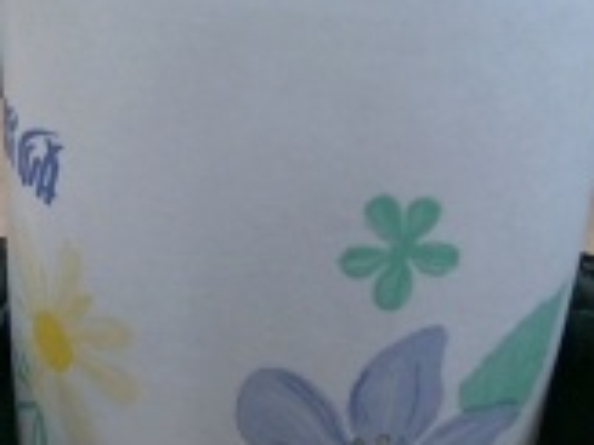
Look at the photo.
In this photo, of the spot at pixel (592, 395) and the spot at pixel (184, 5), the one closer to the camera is the spot at pixel (184, 5).
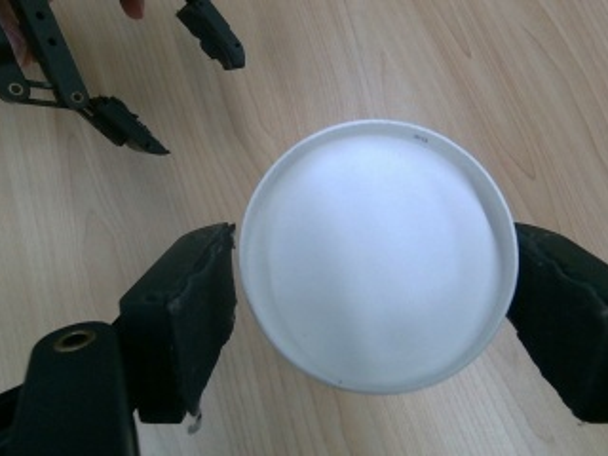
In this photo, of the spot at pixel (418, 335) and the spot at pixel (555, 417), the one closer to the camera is the spot at pixel (418, 335).
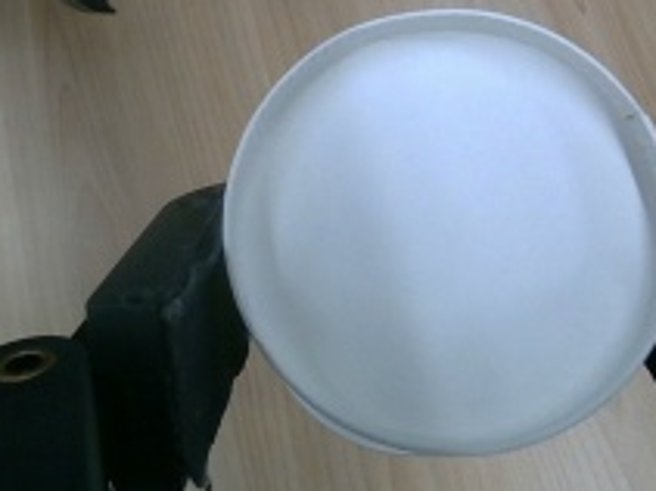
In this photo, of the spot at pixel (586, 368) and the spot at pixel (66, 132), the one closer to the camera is the spot at pixel (586, 368).
